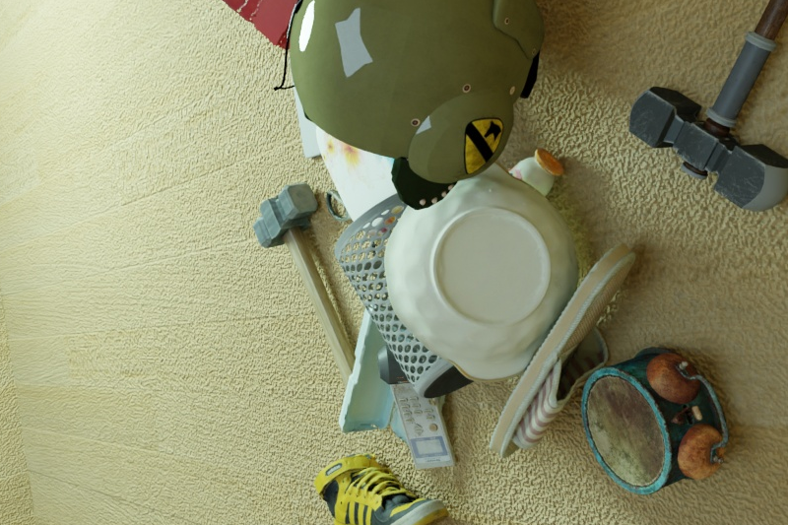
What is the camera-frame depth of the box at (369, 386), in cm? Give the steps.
Edge pixels: (365, 312), (395, 434)
Real span across the line of sight ≈ 15.4 cm
Apparent span = sqrt((395 - 365)^2 + (434 - 312)^2) = 126 px
Focal length ≈ 900 px
Distance = focal length * real span / apparent span = 900 * 15.4 / 126 = 110.0 cm
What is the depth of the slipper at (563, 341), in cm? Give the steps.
Edge pixels: (634, 249), (502, 457)
Real span across the line of sight ≈ 23.6 cm
Apparent span = sqrt((634 - 502)^2 + (457 - 249)^2) = 246 px
Distance = focal length * real span / apparent span = 900 * 23.6 / 246 = 86.3 cm
